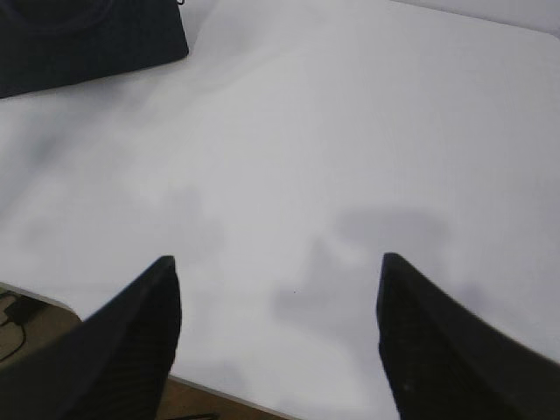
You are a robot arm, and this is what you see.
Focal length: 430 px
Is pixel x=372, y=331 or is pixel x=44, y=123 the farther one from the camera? Pixel x=44, y=123.
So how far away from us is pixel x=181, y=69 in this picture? 21.1 inches.
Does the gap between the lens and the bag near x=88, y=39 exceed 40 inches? No.
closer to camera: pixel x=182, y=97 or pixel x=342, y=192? Pixel x=342, y=192.
